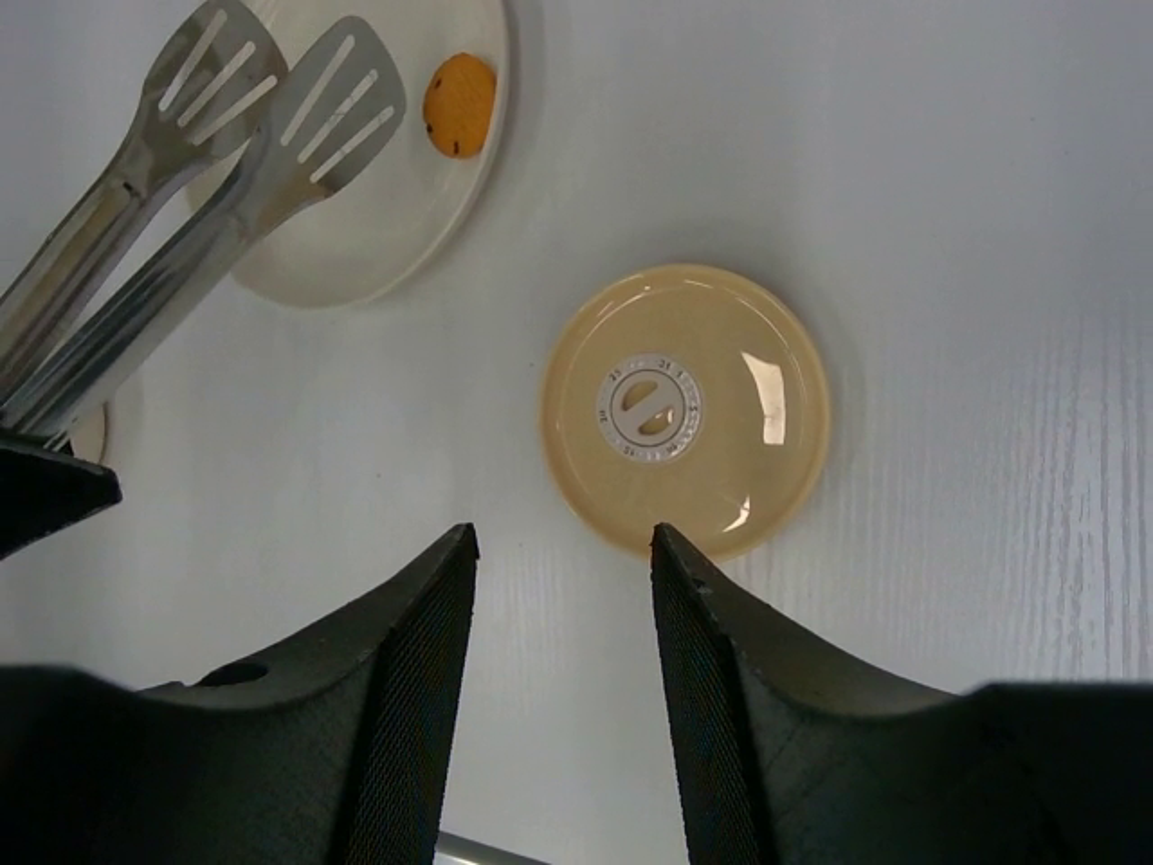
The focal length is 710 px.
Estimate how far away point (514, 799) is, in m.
0.33
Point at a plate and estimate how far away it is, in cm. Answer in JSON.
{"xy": [346, 251], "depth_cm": 34.8}
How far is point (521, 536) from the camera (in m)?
0.32
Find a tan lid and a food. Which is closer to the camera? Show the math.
Tan lid: pixel (687, 391), depth ~ 27.1 cm
Food: pixel (462, 89), depth ~ 30.7 cm
Comparison: 27.1 < 30.7
Closer to the camera: tan lid
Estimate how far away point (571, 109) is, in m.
0.30
